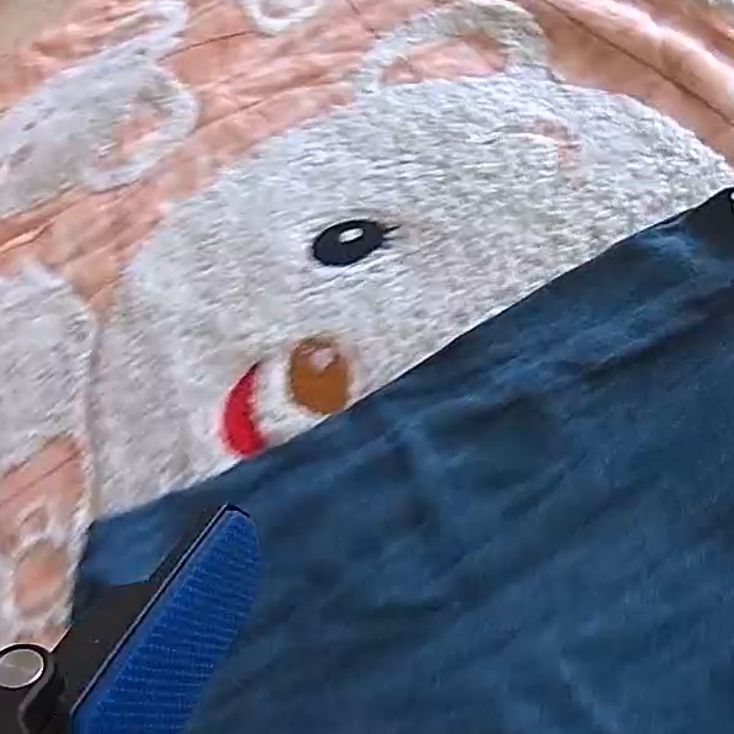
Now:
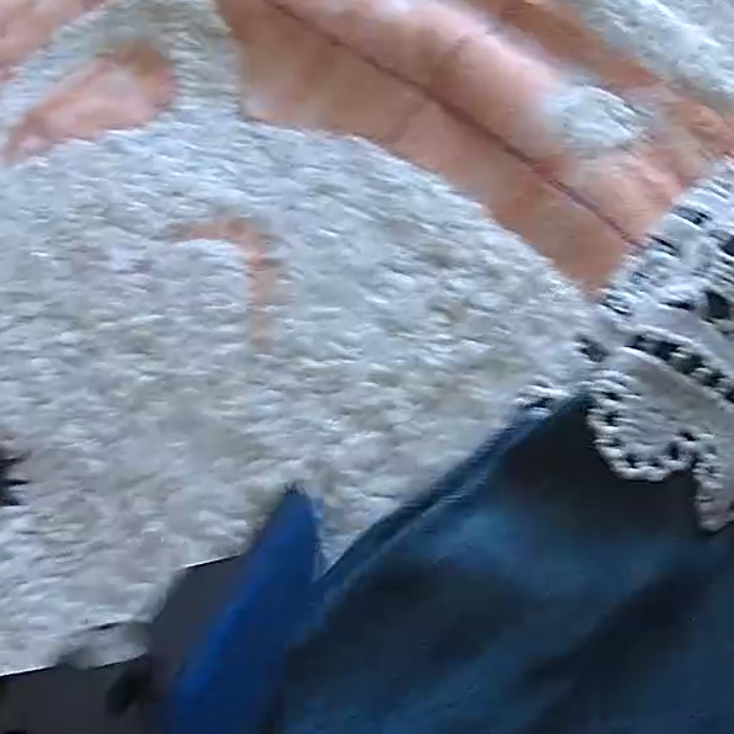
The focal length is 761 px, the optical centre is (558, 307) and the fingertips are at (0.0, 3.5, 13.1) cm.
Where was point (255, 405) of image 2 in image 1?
[558, 203]
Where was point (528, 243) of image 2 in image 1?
[714, 150]
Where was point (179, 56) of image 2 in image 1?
[508, 42]
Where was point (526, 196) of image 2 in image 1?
[716, 129]
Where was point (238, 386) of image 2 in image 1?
[549, 195]
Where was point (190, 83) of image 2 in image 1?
[516, 58]
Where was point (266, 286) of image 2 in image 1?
[567, 155]
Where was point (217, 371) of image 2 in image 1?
[536, 189]
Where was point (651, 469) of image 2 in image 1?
out of view
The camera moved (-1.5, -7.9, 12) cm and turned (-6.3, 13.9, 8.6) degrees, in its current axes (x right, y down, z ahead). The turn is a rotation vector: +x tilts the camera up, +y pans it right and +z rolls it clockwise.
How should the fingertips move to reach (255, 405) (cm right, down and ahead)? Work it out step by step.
Same point in image 1: (558, 203)
Lens distortion: large, but it mostly cancels out here
With the camera's turn undone = (558, 203) rotated by (6.3, -13.9, -8.6) degrees = (345, 127)
Parallax in y = 127 - 405 = -278 px
Pixels from centre = 127 - 307 = -180 px
Depth = (focal length * move down - pixels from centre * move ahead) / parallax = (761 * (-7.9) - (-180) * 12) / (-278) = (-6011.9 - (-2160)) / (-278) = -3851.9 / (-278) = 13.9 cm
Right of the camera ~ -5.8 cm
Down from the camera ~ 1.9 cm
From the fingertips = (right, down, depth) - fingertips = (-5.8, 1.9, 13.9) - (0.0, 3.5, 13.1) = (-5.8, -1.6, 0.8) cm
Is that point where the fingertips would close? no
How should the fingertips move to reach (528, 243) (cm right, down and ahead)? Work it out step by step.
Same point in image 1: (714, 150)
Lens distortion: small
With the camera's turn undone = (714, 150) rotated by (6.3, -13.9, -8.6) degrees = (498, 55)
Parallax in y = 55 - 243 = -188 px
Pixels from centre = 55 - 307 = -252 px
Depth = (focal length * move down - pixels from centre * move ahead) / parallax = (761 * (-7.9) - (-252) * 12) / (-188) = (-6011.9 - (-3024)) / (-188) = -2987.9 / (-188) = 15.9 cm
Right of the camera = (x - centre x) * depth / focal length = (528 - 558) * 15.9 / 761 = -0.6 cm
Down from the camera = (y - centre y) * depth / focal length = (243 - 307) * 15.9 / 761 = -1.3 cm
From the fingertips = (right, down, depth) - fingertips = (-0.6, -1.3, 15.9) - (0.0, 3.5, 13.1) = (-0.6, -4.8, 2.8) cm
Is that point where the fingertips would close? no
